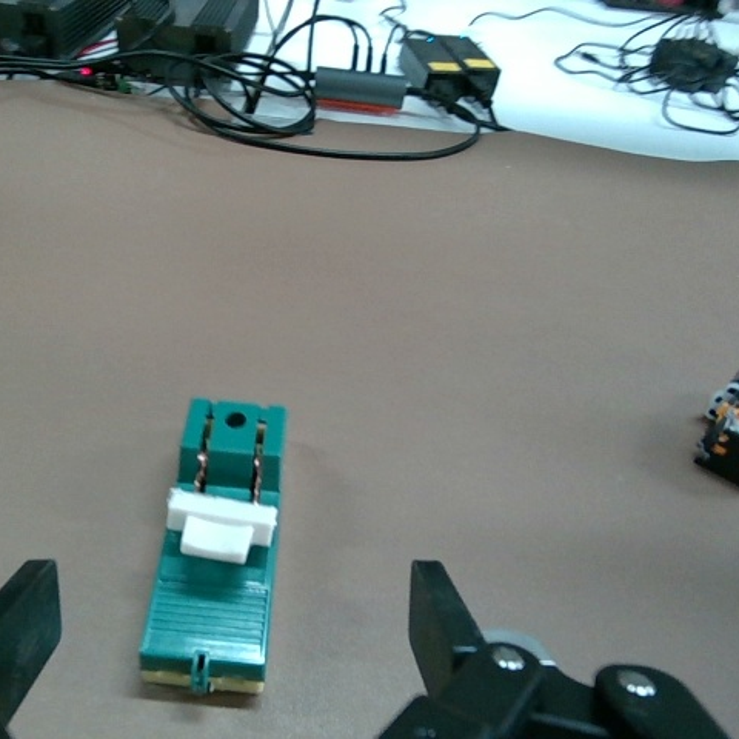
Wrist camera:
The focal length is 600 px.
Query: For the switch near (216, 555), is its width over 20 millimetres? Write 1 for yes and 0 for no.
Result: 1
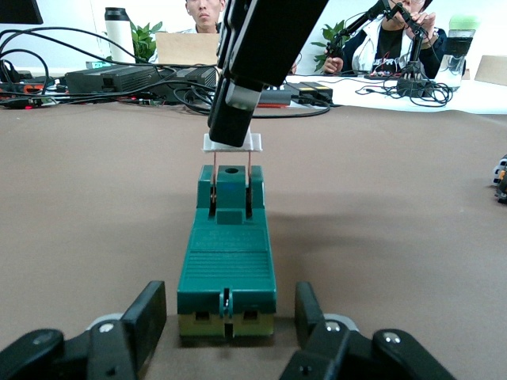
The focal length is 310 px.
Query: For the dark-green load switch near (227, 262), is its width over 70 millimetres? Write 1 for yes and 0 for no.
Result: 0
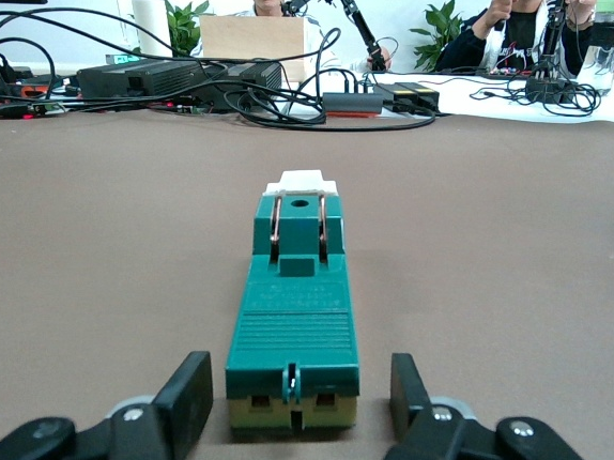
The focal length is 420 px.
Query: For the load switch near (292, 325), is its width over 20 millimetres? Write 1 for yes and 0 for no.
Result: 1
